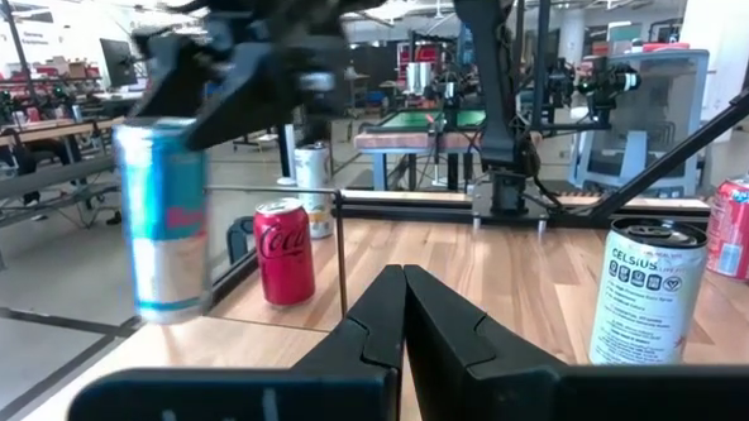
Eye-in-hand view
distance gripper fingertips→the red can seen at 281,216? Tell me briefly.
=> Close to 37.4cm.
What's the remaining forward stroke to the blue energy-drink can seen at 163,170? Tell me briefly.
=> Something like 13.7cm.
What distance is the white can seen at 656,258 from the robot's fingertips? Answer in a sentence.
=> Distance is 22.4cm.
Should the TCP slide left or right to align with the blue energy-drink can seen at 163,170? Tell me briefly.
=> Left, no doubt.
